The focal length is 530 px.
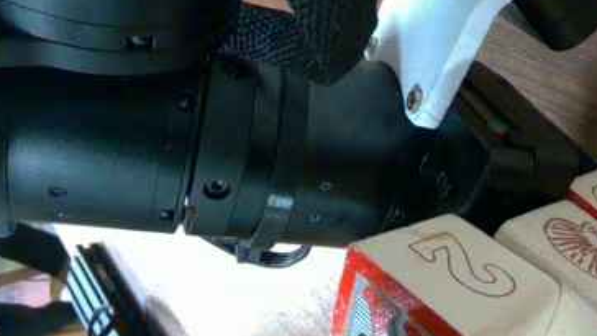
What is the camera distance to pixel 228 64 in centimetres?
13.0

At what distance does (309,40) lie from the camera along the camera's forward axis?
0.097m

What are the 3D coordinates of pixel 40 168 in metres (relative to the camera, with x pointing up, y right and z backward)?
(0.000, -0.054, -0.121)

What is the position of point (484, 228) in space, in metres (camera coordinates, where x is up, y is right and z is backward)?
(-0.014, 0.044, -0.121)

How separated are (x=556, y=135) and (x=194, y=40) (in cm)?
9.1

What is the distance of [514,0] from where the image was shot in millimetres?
119

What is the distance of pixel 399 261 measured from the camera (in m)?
0.096

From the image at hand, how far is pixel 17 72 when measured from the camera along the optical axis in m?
0.117

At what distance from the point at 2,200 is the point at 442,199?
0.098 metres

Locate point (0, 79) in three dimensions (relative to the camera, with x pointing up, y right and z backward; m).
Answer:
(0.018, -0.059, -0.116)

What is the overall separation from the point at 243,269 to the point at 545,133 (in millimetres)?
290

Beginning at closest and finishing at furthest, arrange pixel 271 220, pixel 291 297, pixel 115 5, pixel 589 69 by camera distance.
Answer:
1. pixel 115 5
2. pixel 271 220
3. pixel 589 69
4. pixel 291 297

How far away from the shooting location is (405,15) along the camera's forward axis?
144 mm

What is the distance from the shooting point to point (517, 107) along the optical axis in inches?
5.58

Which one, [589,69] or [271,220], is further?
[589,69]

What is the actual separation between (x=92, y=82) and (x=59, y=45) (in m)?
0.028

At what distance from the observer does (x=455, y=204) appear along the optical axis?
121 mm

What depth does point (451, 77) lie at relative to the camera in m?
0.121

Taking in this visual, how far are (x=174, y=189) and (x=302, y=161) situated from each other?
30mm

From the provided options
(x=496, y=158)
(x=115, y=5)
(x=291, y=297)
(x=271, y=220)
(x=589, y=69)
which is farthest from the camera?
(x=291, y=297)

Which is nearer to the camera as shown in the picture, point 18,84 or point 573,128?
point 18,84

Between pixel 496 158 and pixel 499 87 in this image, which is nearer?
pixel 496 158

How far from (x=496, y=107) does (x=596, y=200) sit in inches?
1.38
